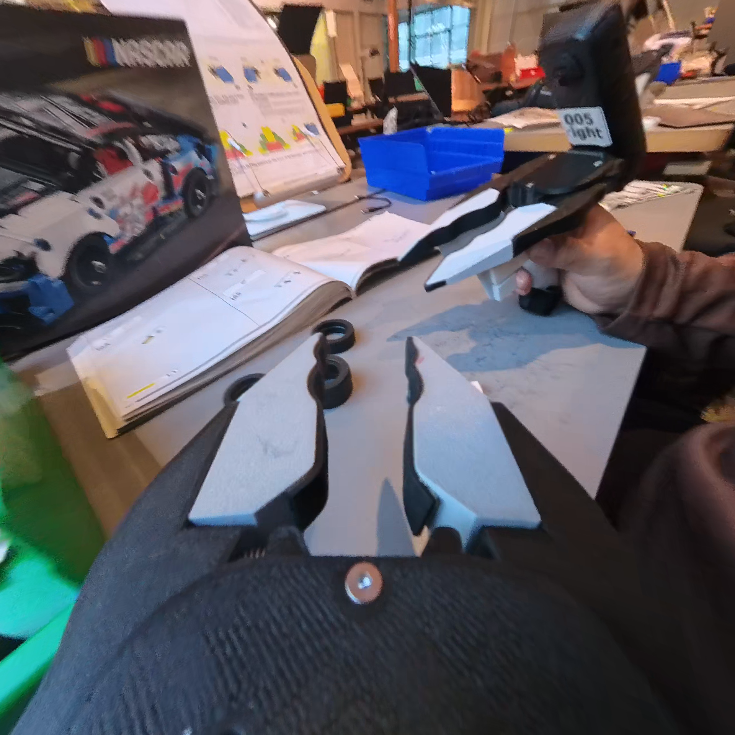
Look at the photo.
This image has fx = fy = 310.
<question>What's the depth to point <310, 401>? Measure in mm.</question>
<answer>Approximately 94mm</answer>
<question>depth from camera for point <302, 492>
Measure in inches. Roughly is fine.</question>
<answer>Approximately 3in</answer>
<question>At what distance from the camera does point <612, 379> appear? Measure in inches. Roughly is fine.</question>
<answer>Approximately 9in</answer>
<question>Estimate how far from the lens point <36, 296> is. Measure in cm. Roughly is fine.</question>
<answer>Approximately 33cm</answer>
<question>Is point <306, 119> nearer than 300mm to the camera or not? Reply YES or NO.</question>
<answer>NO</answer>
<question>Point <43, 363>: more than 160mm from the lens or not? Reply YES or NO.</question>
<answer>YES</answer>
